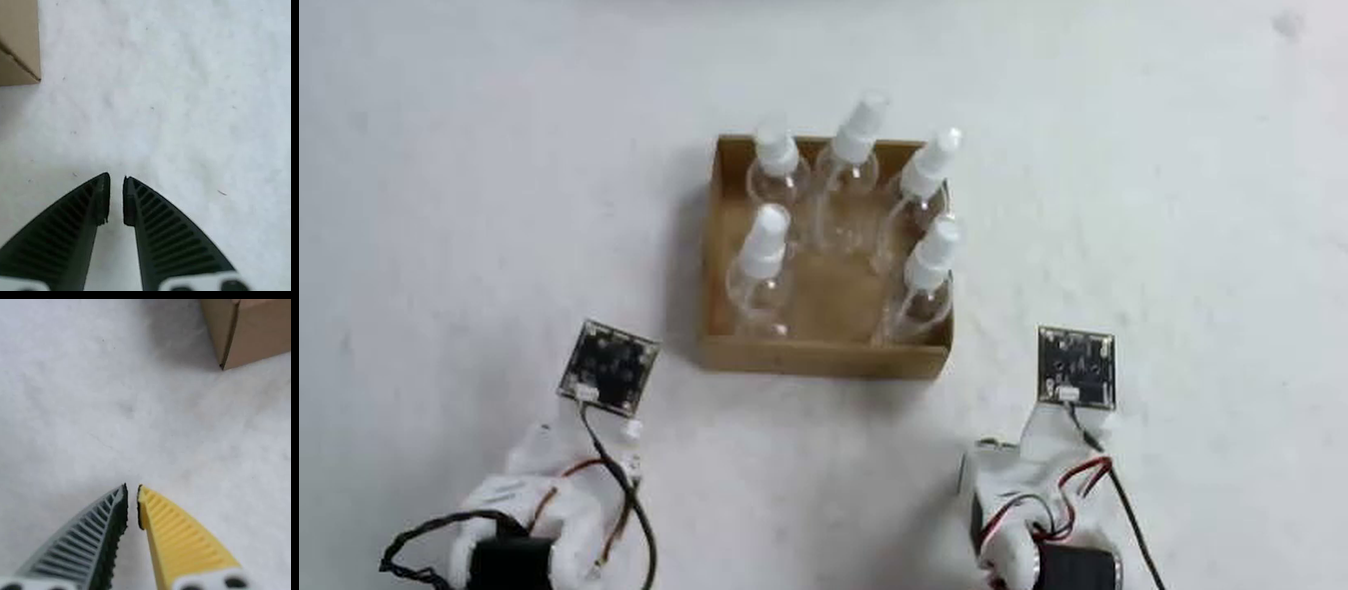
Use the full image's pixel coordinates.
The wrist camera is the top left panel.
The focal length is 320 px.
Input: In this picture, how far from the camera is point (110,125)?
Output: ~6.4 inches
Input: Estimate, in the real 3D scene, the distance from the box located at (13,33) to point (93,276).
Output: ~4.6 inches
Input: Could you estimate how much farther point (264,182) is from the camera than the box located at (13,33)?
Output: ~1.6 inches
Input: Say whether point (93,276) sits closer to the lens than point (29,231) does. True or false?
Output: False
